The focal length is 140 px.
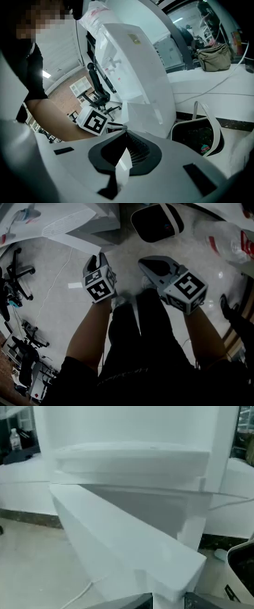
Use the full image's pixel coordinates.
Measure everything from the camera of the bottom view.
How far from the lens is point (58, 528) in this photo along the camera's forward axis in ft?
2.671

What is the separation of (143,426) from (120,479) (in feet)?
0.268

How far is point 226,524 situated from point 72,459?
557 mm

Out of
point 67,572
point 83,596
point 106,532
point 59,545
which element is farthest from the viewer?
point 59,545

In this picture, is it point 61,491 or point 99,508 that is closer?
point 99,508

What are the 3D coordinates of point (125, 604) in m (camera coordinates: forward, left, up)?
(0.083, 0.004, -0.065)

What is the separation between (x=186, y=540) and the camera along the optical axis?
290mm

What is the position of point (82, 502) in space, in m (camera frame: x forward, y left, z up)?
(0.176, 0.054, 0.006)

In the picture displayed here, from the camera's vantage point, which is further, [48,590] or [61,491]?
[48,590]

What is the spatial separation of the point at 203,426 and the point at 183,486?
0.280 feet

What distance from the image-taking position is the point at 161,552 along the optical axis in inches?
4.29

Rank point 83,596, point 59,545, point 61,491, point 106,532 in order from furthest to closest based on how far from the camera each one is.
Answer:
point 59,545
point 83,596
point 61,491
point 106,532

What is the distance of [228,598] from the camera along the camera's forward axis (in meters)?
0.240

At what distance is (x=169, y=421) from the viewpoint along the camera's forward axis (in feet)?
0.565

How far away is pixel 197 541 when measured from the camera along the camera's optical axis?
0.278 m

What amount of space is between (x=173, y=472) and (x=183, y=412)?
83 mm

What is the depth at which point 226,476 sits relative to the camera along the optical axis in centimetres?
38.6

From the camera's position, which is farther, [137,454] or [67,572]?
[67,572]

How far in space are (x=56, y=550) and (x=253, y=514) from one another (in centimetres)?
89.0

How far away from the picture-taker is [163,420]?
174mm

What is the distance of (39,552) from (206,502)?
2.534ft

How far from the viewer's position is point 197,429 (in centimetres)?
16.0

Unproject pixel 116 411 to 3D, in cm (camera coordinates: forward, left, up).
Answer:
(19.0, 2.2, 13.9)
